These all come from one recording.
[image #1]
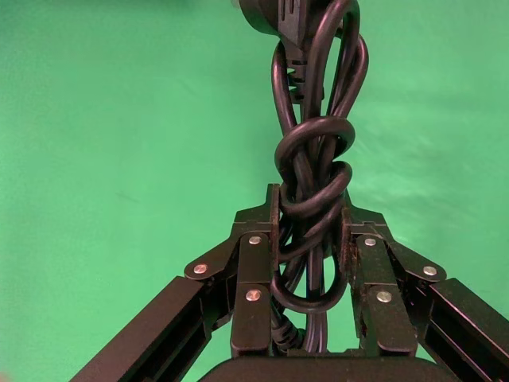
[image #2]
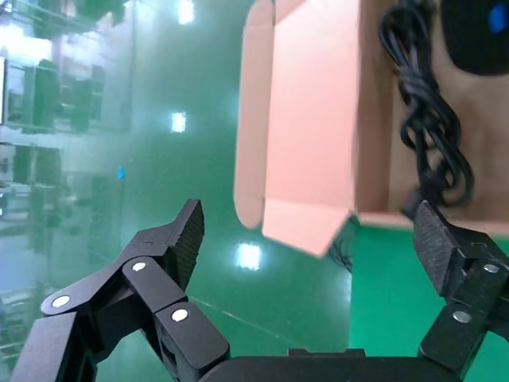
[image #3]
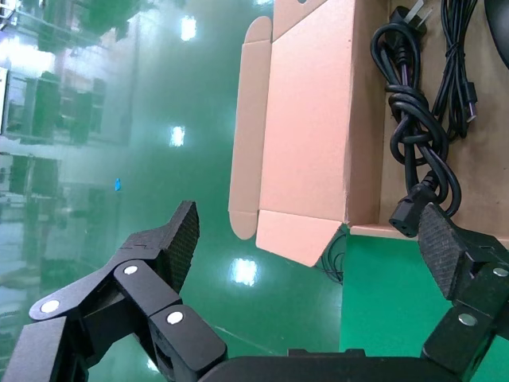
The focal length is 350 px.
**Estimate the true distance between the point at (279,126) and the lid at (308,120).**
about 0.054 meters

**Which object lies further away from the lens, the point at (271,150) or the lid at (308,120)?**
the point at (271,150)

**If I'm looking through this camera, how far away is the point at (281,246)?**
about 0.379 meters

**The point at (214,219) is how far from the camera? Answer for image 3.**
about 1.364 meters

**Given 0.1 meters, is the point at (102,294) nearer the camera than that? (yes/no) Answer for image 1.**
no

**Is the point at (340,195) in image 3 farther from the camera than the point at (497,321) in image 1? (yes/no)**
yes

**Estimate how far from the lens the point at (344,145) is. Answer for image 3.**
about 0.312 meters

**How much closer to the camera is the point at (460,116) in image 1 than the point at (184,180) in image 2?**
1.273 meters

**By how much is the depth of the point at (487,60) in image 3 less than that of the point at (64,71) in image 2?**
2.354 meters

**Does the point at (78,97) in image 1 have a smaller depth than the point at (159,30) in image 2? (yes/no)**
yes

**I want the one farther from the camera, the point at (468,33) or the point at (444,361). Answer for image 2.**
the point at (468,33)

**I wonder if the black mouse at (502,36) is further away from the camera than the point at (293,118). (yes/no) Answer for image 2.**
no

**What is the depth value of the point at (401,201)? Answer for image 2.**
about 0.303 meters

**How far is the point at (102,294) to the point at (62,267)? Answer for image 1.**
about 0.045 meters

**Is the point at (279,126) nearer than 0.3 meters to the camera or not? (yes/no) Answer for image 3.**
no

